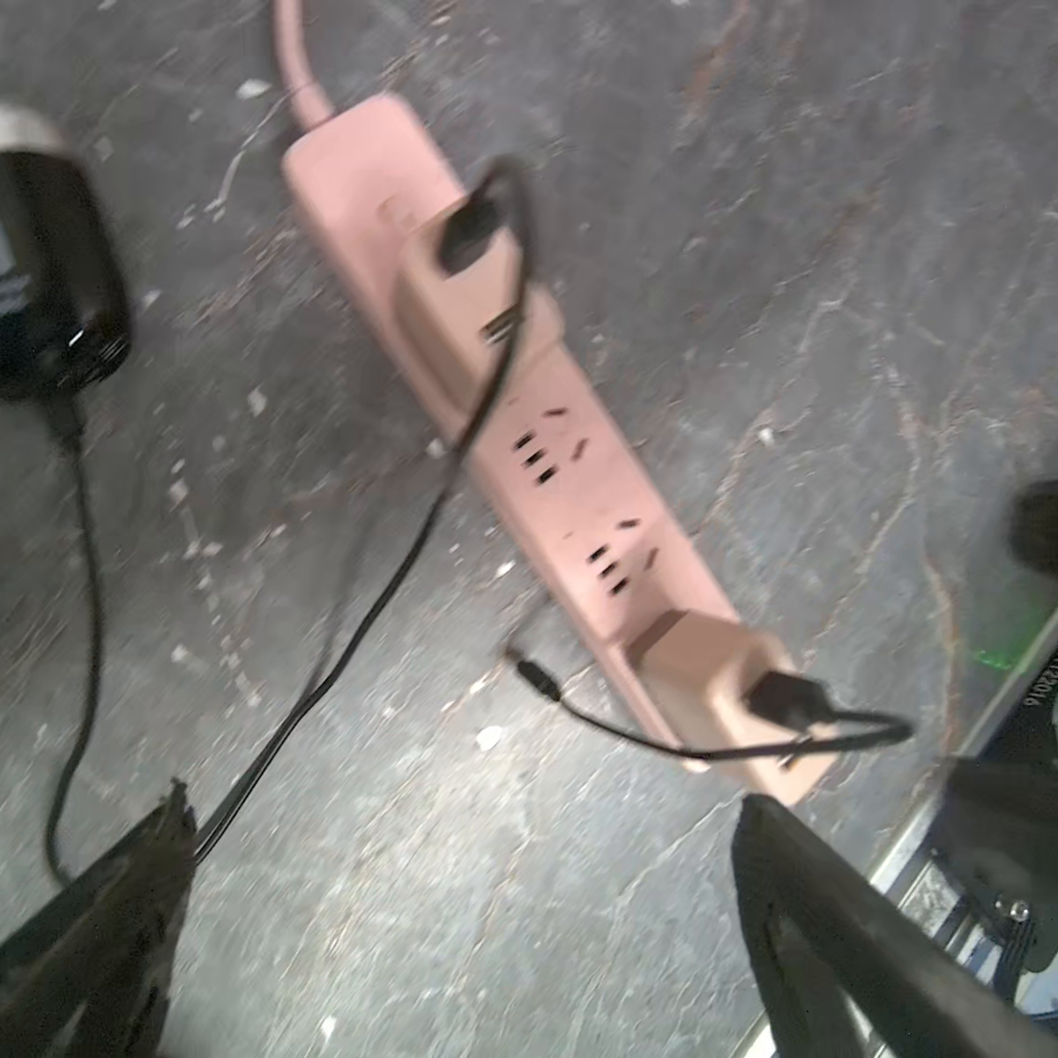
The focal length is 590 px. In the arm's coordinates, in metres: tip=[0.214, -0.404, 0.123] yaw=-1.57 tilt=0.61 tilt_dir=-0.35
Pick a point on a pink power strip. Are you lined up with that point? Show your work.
Pink power strip: at (557, 472)
Where the gripper would land if it went straight down: (387, 699)
Offset right in the image ≈ 0.050 m
Offset up in the image ≈ 0.069 m
Image right, in the arm's axes = (cos(yaw), sin(yaw)) = (cos(-1.57), sin(-1.57)) = (0.001, -1.000)
Image up, in the arm's axes = (-sin(yaw), cos(yaw)) = (1.000, 0.001)
Move = offset right · image right + offset up · image up = 0.050 · (0.001, -1.000) + 0.069 · (1.000, 0.001) = (0.069, -0.050) m
Target = tip + move = (0.214, -0.404) + (0.069, -0.050) = (0.283, -0.454) m
Distance to move = √(0.069² + (-0.050)²) = 0.085 m
Lined up (within 0.02 m)? 0.085 ≥ 0.02, so no
